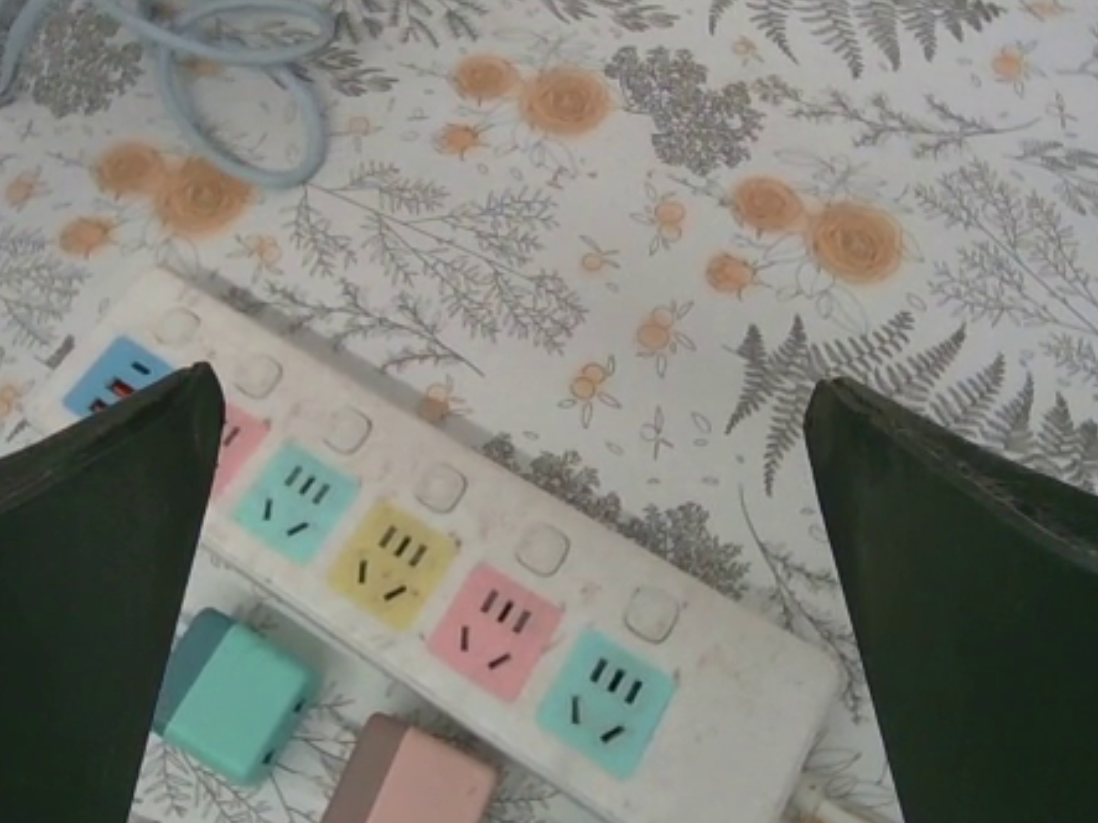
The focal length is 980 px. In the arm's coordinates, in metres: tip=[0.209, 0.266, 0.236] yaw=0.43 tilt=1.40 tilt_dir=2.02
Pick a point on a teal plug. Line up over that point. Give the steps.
Teal plug: pixel (234, 695)
Where the gripper would land: (560, 635)
Gap right in the image ≈ -0.107 m
Gap up in the image ≈ -0.018 m
Image right, in the arm's axes = (cos(yaw), sin(yaw)) = (cos(0.43), sin(0.43)) = (0.909, 0.417)
Image up, in the arm's axes = (-sin(yaw), cos(yaw)) = (-0.417, 0.909)
Move = gap right * image right + gap up * image up = -0.107 * (0.909, 0.417) + (-0.018) * (-0.417, 0.909) = (-0.090, -0.061) m
Target = tip + move = (0.209, 0.266) + (-0.090, -0.061) = (0.119, 0.205) m
Distance to move = sqrt((-0.090)^2 + (-0.061)^2) = 0.109 m
Lined up before moving (within 0.02 m)? 0.109 >= 0.02, so no
